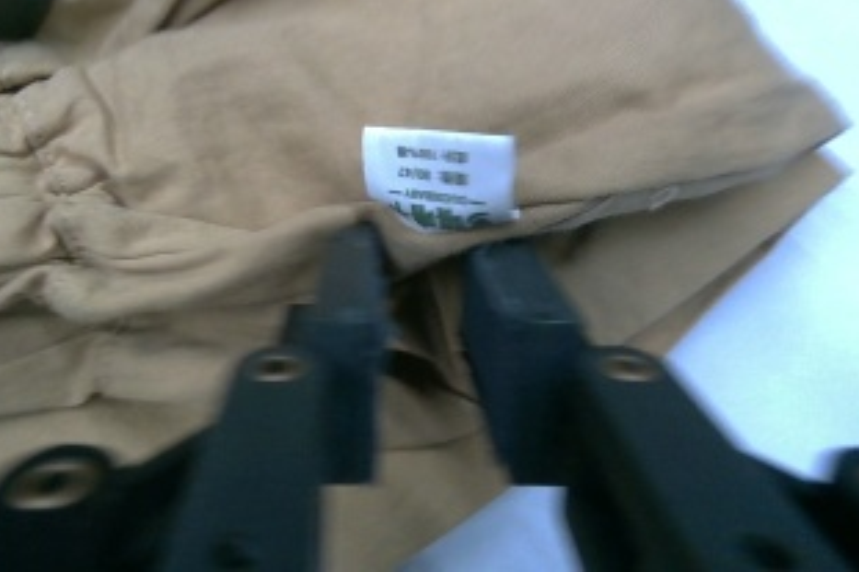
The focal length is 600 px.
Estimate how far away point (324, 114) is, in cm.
11.8
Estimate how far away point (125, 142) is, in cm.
12.0
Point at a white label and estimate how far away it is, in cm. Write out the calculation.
Position in the image: (440, 180)
Edges: (365, 179), (512, 179)
Size in pixels = 512 - 365 = 147 px
True size ≈ 2.3 cm
Depth = focal length · true size / size in pixels = 600 · 2.3 / 147 = 9.4 cm
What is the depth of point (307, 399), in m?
0.06
